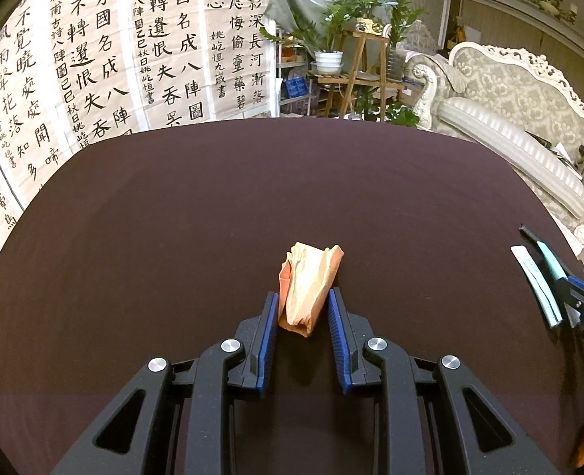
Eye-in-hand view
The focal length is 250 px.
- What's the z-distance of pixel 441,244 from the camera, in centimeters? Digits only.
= 16.3
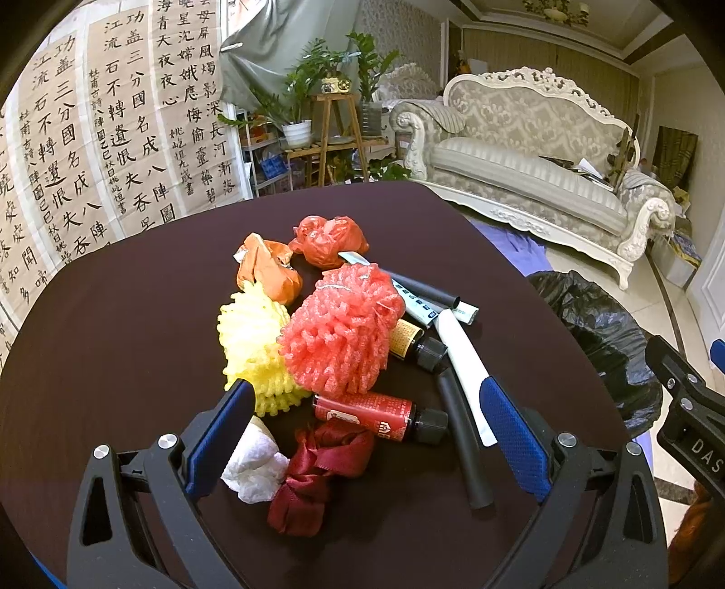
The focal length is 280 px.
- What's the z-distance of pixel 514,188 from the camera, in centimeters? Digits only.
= 130.4
